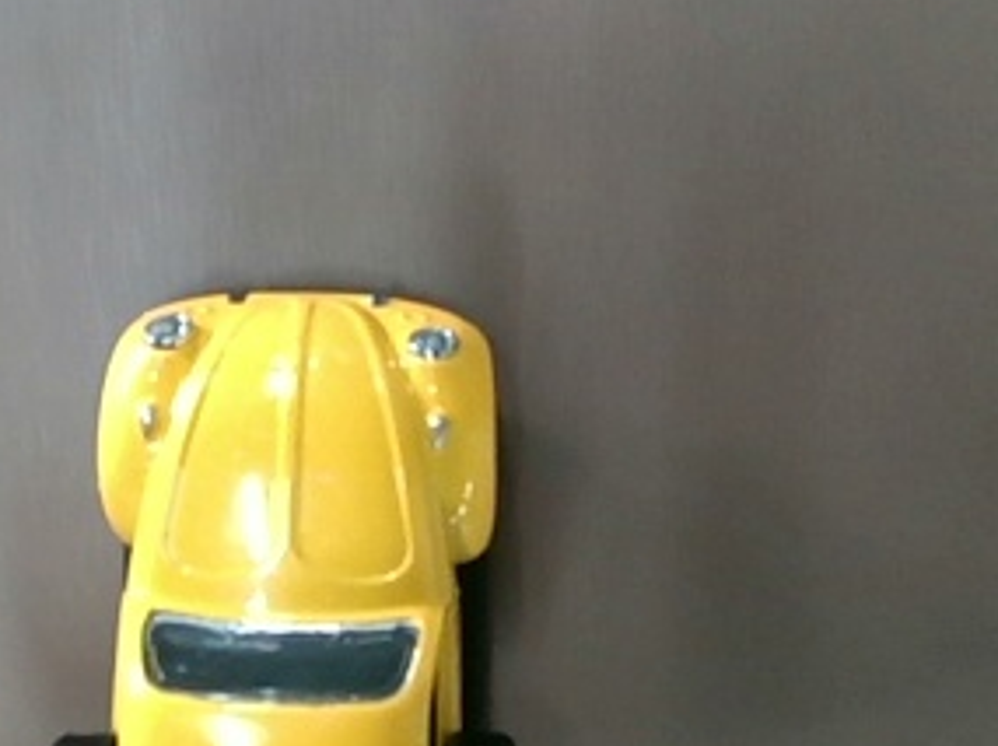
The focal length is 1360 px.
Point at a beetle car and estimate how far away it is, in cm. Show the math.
Pixel: (295, 439)
Edges: (113, 705), (460, 705)
Size in the image = 460 - 113 = 347 px
Real size ≈ 3.8 cm
Distance = focal length * real size / size in the image = 1360 * 3.8 / 347 = 14.9 cm
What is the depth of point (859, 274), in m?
0.166
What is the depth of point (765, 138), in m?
0.166
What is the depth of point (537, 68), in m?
0.167
